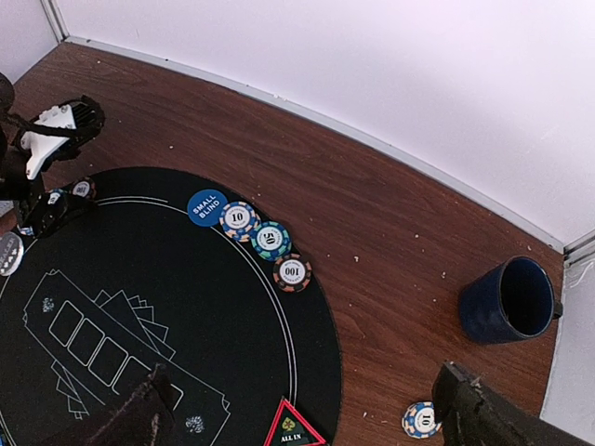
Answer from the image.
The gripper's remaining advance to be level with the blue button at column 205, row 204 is 27 cm.
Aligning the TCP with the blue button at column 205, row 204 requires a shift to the left.
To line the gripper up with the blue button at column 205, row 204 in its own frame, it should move 11 cm to the left and 4 cm down.
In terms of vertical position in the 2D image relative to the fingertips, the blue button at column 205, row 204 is further up.
